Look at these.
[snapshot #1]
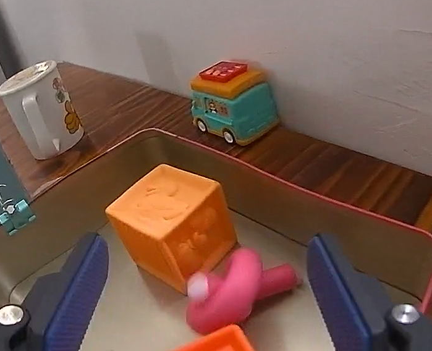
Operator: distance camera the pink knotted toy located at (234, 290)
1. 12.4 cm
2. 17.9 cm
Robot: 2
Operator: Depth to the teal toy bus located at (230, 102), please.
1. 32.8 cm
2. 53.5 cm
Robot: 1
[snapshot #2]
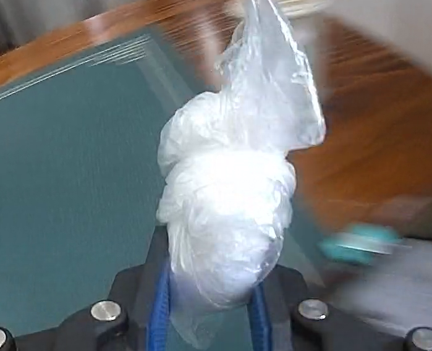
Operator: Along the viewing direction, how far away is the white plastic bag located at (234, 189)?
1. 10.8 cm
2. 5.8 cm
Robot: 1
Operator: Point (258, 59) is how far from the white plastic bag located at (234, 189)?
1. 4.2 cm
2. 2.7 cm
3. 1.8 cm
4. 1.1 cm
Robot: 1
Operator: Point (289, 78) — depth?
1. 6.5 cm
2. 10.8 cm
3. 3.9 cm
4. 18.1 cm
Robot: 2
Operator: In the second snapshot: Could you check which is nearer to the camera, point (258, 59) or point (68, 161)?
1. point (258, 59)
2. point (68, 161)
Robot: 1
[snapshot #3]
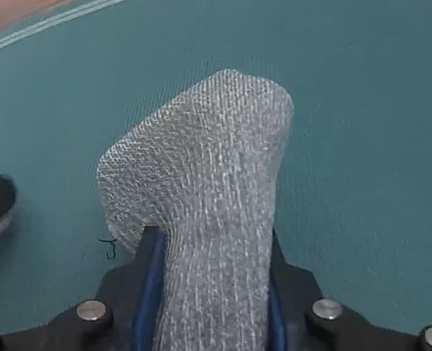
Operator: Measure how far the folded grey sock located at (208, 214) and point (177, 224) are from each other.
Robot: 1.0 cm
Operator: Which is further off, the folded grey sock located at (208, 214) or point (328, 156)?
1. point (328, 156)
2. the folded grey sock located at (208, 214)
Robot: 1
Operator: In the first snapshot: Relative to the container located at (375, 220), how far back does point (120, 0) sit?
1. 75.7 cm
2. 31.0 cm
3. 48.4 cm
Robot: 2
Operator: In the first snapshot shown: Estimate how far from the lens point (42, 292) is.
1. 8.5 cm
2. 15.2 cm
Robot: 1
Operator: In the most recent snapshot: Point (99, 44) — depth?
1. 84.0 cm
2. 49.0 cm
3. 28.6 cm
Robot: 3
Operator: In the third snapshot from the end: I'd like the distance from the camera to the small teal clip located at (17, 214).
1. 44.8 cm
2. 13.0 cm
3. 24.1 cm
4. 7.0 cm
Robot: 3
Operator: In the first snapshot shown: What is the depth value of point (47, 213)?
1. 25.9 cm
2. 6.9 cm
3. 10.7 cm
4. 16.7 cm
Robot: 1
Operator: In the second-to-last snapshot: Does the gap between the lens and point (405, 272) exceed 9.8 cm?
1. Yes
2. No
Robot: 1
